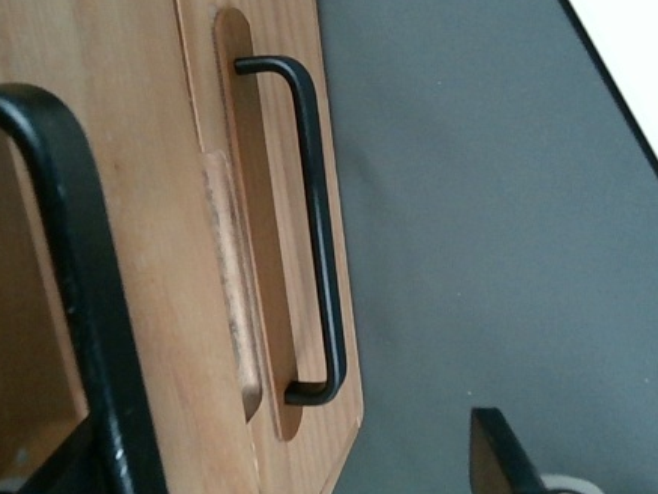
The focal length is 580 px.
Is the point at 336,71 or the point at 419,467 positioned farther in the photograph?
the point at 419,467

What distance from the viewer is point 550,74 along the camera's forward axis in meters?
0.335

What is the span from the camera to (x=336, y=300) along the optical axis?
10.81 inches

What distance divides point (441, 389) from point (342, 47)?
0.248 m

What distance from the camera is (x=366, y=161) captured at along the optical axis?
387 mm

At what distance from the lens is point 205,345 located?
0.214 m

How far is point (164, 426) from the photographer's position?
0.616 ft

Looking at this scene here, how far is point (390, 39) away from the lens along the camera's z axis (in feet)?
1.171

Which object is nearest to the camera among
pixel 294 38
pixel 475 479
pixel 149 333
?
pixel 475 479

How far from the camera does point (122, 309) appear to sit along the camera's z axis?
11.9 cm

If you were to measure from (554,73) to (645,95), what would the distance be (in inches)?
1.99

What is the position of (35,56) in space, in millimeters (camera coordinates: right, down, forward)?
(-72, -46, 139)

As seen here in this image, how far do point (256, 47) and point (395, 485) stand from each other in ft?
1.159

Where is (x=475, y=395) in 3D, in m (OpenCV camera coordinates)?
(0.104, 0.105, 0.416)

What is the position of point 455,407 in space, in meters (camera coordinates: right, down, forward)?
(0.091, 0.116, 0.424)

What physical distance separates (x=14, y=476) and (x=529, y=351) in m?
0.333

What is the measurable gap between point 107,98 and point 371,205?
0.250 metres

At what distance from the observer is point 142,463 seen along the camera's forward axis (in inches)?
4.87

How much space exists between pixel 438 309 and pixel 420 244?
4.8cm

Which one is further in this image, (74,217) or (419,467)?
(419,467)

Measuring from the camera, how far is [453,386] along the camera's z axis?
16.51 inches

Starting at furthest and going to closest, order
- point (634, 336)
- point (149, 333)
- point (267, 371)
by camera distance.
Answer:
point (634, 336) → point (267, 371) → point (149, 333)

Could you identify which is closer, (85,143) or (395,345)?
(85,143)
